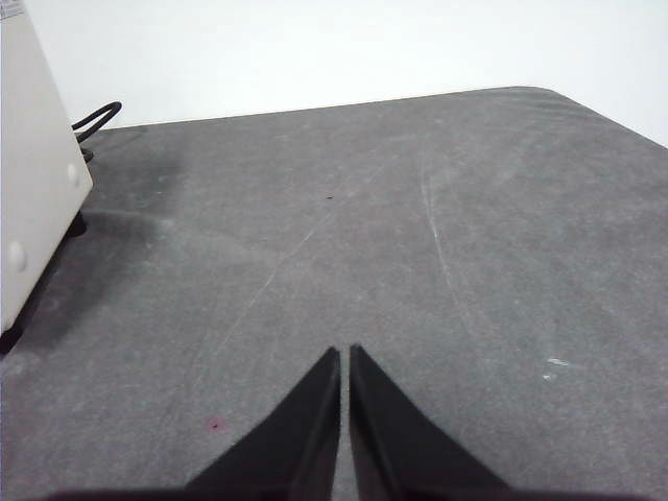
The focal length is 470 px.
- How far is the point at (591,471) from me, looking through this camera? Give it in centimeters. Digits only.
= 21.4
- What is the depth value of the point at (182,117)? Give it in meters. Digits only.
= 0.664
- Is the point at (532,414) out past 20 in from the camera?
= no
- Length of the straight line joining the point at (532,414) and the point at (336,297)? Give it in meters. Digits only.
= 0.142
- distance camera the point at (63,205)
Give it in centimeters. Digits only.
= 36.3
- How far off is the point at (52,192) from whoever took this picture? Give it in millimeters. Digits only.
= 350
